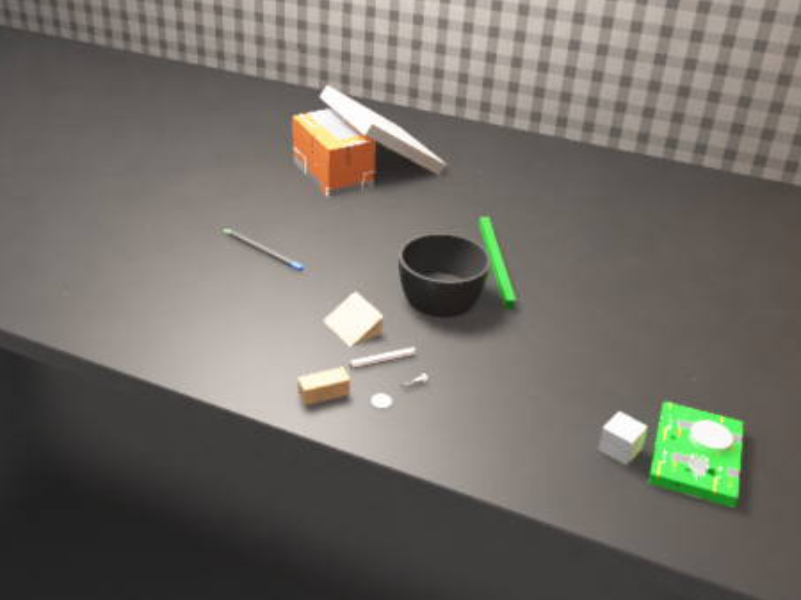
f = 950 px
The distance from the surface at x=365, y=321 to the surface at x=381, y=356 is 5.6 cm.
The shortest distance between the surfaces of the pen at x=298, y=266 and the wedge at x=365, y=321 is 10.2 cm.
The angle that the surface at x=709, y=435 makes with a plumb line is 89 degrees.
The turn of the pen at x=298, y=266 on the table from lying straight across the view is 38 degrees.
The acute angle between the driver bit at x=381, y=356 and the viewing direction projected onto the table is 65 degrees.
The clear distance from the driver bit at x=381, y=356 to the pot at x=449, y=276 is 6.9 cm.
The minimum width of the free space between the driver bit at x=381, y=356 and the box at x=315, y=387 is 2.4 cm.
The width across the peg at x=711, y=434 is 3.8 cm.
